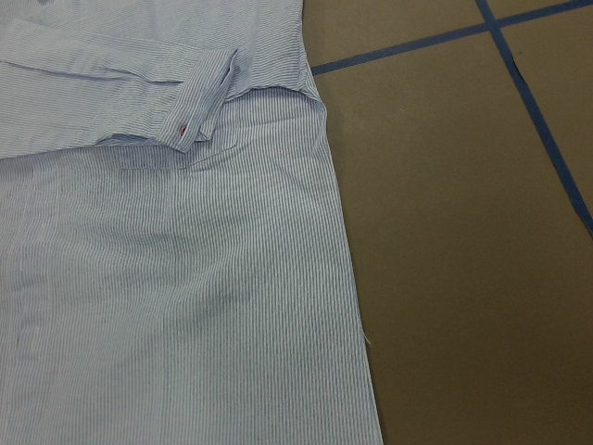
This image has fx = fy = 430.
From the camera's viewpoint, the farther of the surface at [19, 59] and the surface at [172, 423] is the surface at [19, 59].
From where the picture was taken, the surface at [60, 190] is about 39 centimeters away.
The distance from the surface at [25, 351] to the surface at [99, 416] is 9 centimeters.
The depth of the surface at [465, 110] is 38 centimeters.
